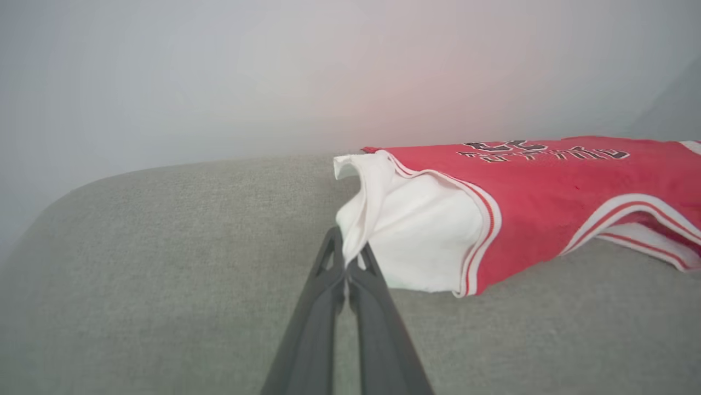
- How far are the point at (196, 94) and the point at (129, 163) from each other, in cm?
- 19.0 centimetres.
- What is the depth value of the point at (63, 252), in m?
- 0.227 metres.
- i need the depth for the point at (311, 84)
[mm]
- 371 millimetres.
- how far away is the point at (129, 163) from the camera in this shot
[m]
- 0.430 metres.
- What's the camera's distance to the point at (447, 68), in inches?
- 14.7 inches.
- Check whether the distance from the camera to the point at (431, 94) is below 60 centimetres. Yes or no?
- Yes.
